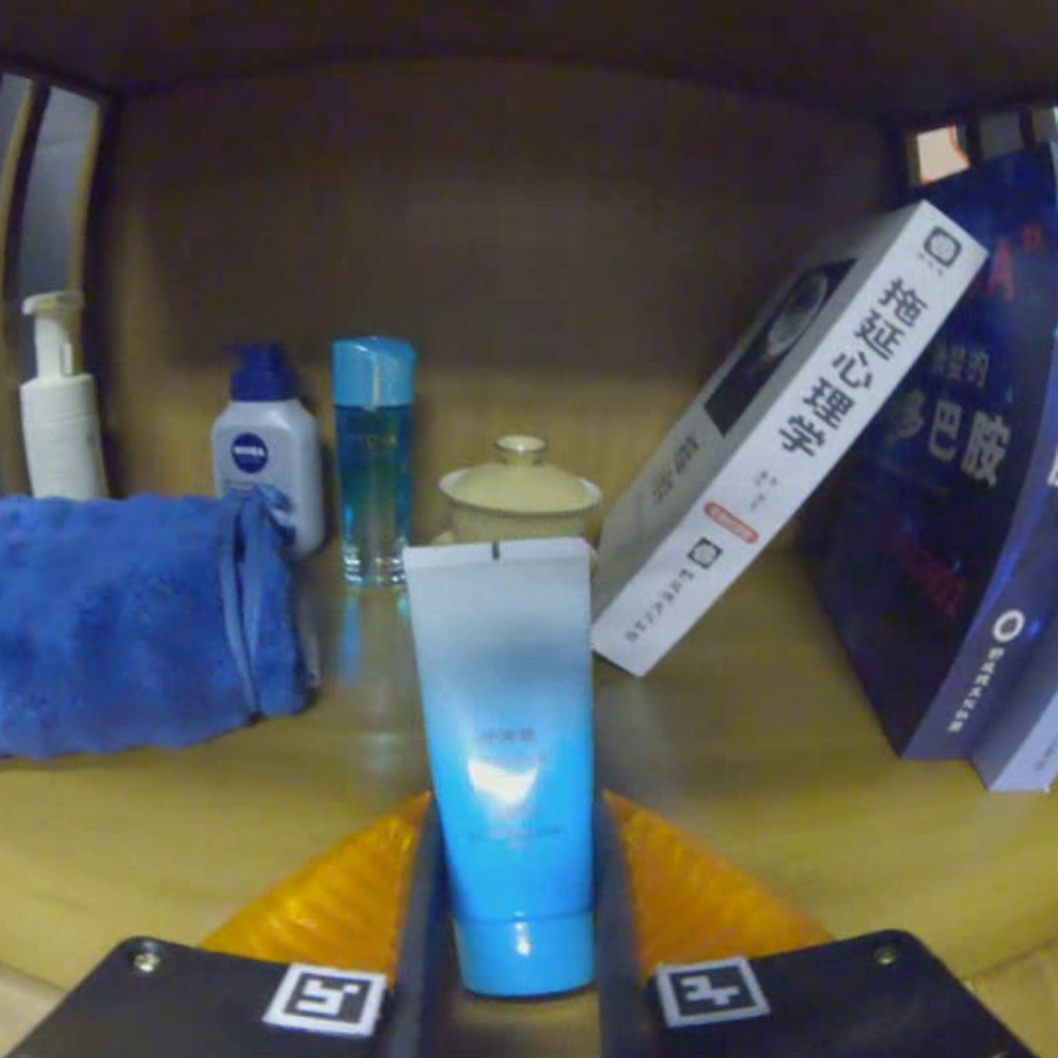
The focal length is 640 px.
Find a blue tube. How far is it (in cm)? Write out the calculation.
Location: (506, 752)
Edge pixels: (432, 771), (595, 767)
Span in pixels = sqrt((595 - 432)^2 + (771 - 767)^2) = 163 px
Real span: about 3.2 cm
Depth = focal length * real span / span in pixels = 640 * 3.2 / 163 = 12.6 cm
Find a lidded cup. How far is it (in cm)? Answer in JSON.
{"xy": [520, 496], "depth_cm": 30.3}
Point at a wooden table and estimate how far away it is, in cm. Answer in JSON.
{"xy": [73, 830], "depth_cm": 15.1}
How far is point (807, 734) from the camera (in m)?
0.230
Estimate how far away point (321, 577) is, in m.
0.342
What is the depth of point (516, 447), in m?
0.325
